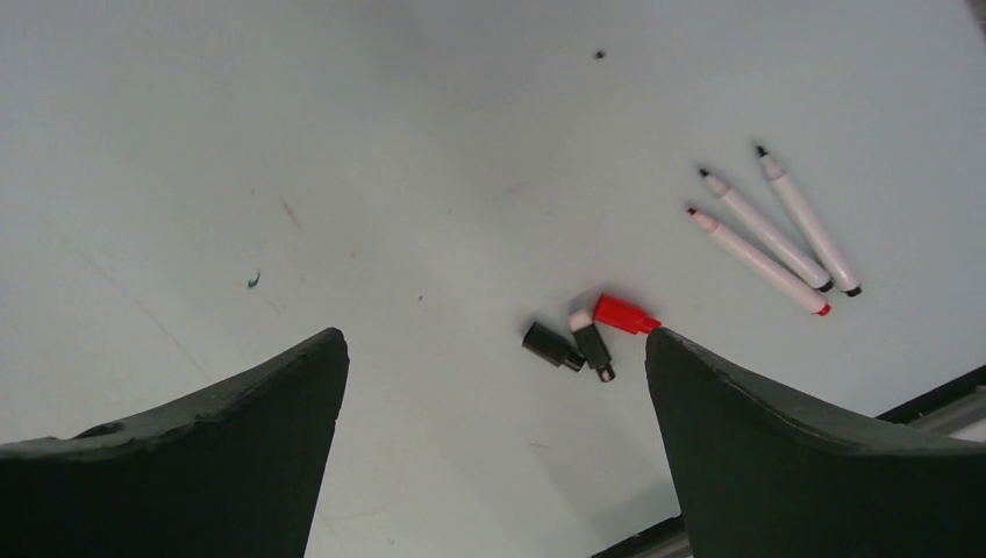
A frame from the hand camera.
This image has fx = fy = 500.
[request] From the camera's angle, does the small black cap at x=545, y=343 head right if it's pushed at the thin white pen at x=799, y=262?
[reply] Yes
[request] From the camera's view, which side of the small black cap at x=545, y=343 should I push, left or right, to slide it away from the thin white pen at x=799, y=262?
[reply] Right
